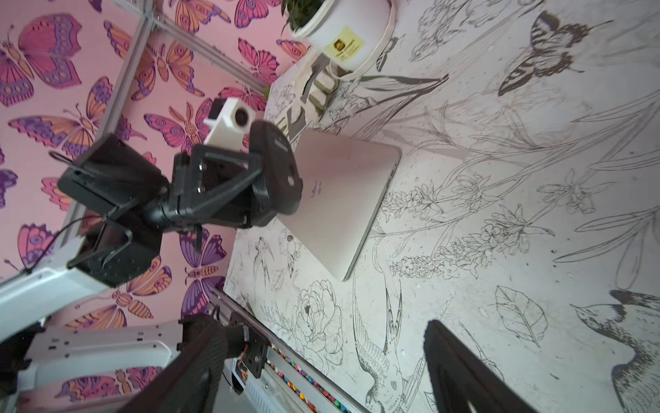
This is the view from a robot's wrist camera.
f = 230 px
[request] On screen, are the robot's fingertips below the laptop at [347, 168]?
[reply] yes
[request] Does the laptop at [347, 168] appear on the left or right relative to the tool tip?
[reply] right
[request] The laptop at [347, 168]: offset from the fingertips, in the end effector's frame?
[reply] right by 3.7 centimeters, down by 4.8 centimeters, forward by 33.9 centimeters
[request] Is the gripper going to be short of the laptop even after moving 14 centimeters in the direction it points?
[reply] yes
